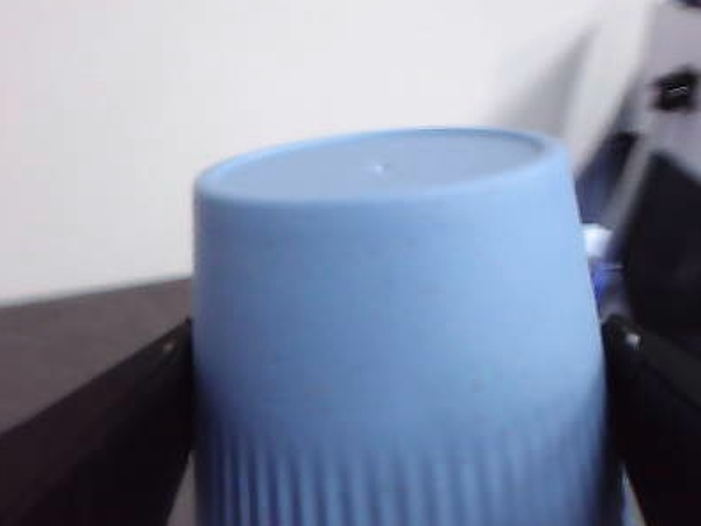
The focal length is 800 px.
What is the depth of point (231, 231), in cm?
9.8
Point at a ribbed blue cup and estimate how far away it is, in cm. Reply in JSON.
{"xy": [392, 270], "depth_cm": 9.2}
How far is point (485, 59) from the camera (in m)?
1.068
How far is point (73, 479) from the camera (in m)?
0.089
